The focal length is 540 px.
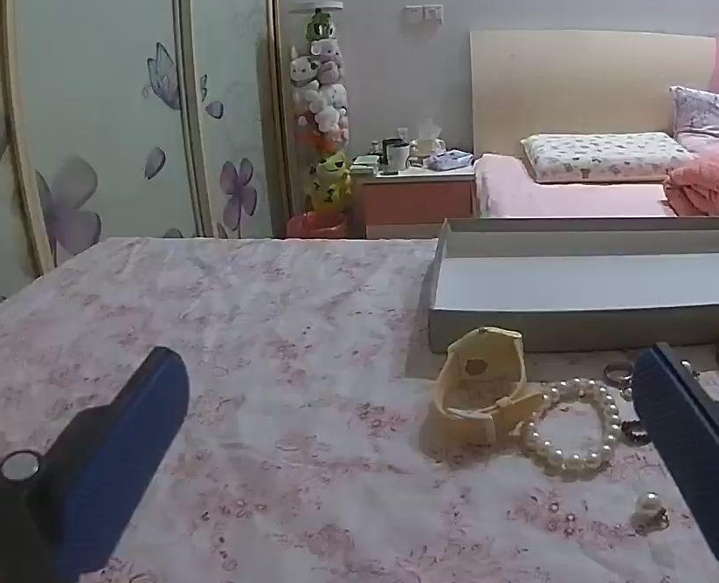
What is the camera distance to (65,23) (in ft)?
3.16

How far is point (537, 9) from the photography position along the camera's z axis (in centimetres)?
201.5

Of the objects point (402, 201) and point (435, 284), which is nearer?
point (435, 284)

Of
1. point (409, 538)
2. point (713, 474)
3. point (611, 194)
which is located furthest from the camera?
point (611, 194)

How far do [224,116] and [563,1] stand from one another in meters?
1.53

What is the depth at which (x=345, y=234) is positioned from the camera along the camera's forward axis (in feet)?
7.28

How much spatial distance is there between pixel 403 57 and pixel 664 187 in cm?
126.7

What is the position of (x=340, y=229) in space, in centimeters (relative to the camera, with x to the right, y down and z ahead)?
(-7.9, -25.3, 217.7)

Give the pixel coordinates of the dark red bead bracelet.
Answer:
(633, 429)

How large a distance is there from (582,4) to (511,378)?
2.26 m

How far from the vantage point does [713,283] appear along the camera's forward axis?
1.362 ft

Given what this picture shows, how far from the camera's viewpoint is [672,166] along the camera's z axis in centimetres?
170.9

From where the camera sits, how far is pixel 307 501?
0.842 ft

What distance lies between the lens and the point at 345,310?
0.45 meters

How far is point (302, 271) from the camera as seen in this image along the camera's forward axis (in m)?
0.54

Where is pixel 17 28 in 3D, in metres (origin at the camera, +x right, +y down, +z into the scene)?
(-0.687, -0.471, 0.798)

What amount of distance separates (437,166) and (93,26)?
56.86 inches

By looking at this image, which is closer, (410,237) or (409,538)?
(409,538)
